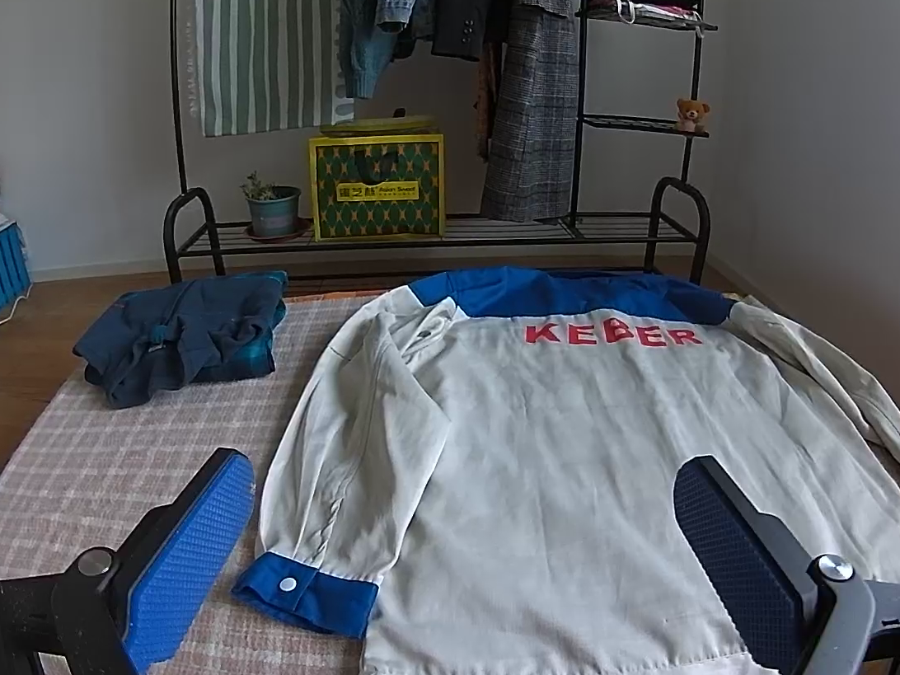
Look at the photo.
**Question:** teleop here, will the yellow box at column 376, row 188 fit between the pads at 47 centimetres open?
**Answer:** Yep

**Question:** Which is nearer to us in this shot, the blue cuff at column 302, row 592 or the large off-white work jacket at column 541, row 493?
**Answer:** The blue cuff

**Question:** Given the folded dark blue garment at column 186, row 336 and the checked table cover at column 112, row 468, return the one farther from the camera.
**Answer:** The folded dark blue garment

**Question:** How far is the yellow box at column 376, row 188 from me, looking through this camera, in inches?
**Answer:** Around 47.4 inches

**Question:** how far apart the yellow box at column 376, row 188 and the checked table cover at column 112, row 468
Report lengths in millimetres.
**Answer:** Around 905 millimetres

